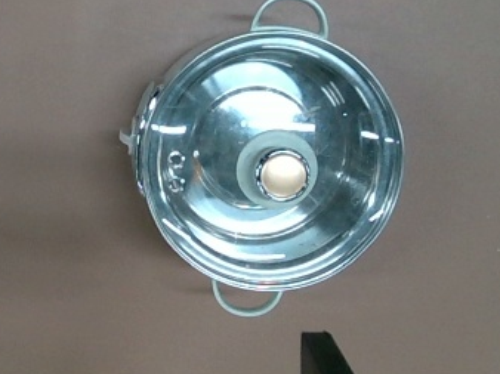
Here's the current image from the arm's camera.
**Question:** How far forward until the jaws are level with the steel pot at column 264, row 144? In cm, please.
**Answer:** 32.3cm

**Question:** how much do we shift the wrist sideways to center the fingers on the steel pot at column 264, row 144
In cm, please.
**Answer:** 9.2cm to the right

